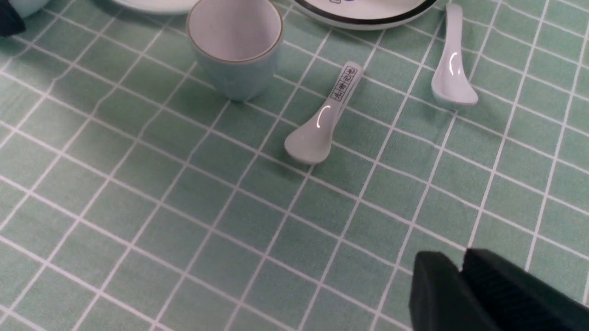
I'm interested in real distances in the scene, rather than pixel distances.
The Euclidean distance from the spot at pixel <524, 243> to the spot at pixel <417, 163> measures 0.11 m.
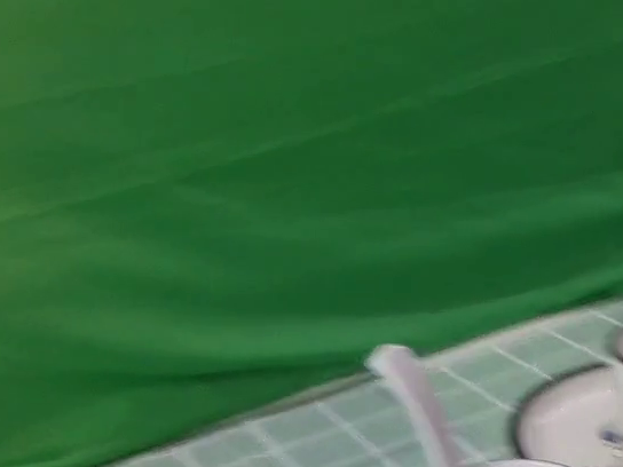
The Euclidean distance from the spot at pixel <105, 45> to the spot at pixel <434, 149> measures 0.22 m.
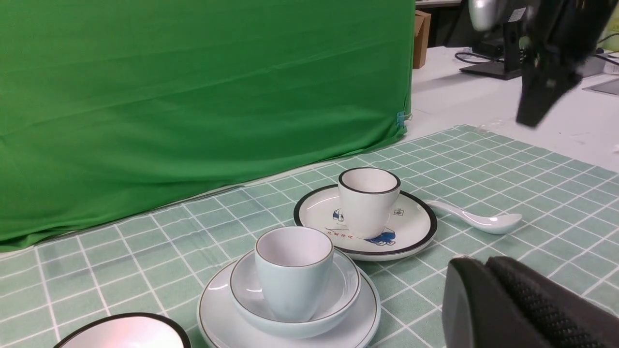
The Euclidean distance from the spot at pixel <304, 150> to the spot at pixel <337, 276> measures 0.36 m.
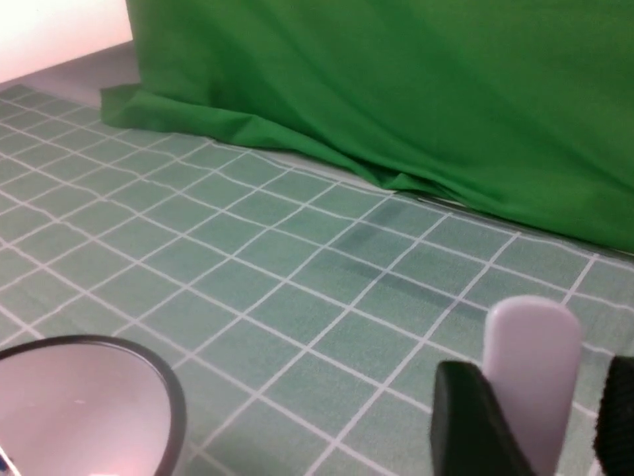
The Euclidean distance from the spot at pixel <577, 186> to the spot at pixel <541, 379> measures 0.29 m.
